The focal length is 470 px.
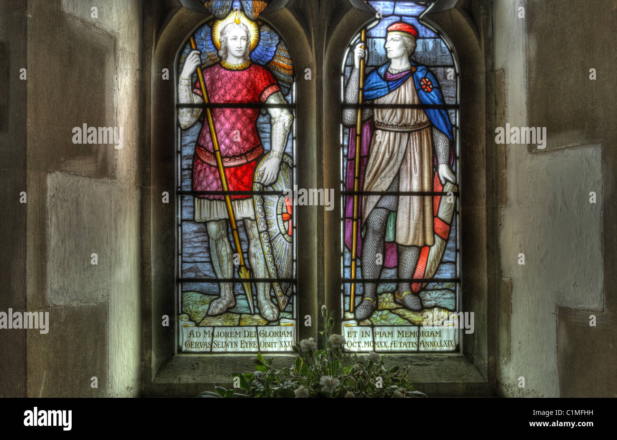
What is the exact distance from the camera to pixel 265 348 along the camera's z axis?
269 cm

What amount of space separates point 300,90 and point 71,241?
1.47 meters

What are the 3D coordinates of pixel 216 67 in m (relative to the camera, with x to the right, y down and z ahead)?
(-0.53, -0.89, 2.75)

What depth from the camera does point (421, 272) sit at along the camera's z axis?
274 cm

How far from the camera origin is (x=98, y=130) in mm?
2039

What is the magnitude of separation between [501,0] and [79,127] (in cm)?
224

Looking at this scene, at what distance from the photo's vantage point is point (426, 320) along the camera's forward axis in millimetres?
2729

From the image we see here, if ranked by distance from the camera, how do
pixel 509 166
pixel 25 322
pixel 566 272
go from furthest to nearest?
pixel 509 166
pixel 566 272
pixel 25 322

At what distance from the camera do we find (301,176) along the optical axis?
2.70 m

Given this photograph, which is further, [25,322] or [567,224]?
[567,224]

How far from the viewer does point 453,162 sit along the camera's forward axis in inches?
109

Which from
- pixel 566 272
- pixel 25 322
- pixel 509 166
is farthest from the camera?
pixel 509 166

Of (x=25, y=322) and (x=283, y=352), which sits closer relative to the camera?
(x=25, y=322)

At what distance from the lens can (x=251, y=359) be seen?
2639 millimetres

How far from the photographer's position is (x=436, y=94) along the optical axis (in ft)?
9.14

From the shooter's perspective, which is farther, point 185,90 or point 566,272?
point 185,90

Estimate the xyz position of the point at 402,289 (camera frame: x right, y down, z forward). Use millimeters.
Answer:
(542, 403, 2730)

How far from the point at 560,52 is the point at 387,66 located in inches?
38.9

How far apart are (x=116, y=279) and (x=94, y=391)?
0.50 m

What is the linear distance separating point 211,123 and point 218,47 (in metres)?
0.44

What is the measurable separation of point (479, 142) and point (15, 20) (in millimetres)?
2244

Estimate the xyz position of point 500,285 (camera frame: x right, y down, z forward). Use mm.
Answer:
(1030, 352, 2541)

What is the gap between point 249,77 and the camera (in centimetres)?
275
